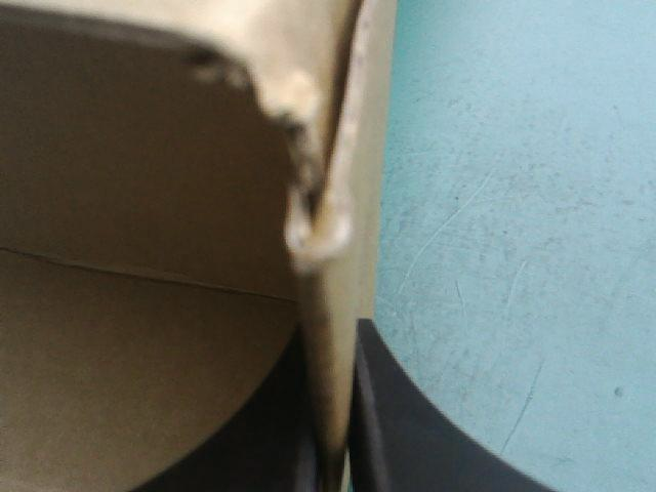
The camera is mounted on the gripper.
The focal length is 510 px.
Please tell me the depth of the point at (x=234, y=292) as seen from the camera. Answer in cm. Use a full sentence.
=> In camera coordinates, the point at (x=234, y=292) has a depth of 23.8 centimetres.
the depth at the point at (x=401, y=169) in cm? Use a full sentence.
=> Relative to the camera, the point at (x=401, y=169) sits at a depth of 29.3 centimetres.
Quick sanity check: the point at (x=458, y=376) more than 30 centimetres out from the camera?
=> No.
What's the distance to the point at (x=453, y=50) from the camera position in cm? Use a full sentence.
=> The z-distance from the camera to the point at (x=453, y=50) is 34.6 centimetres.
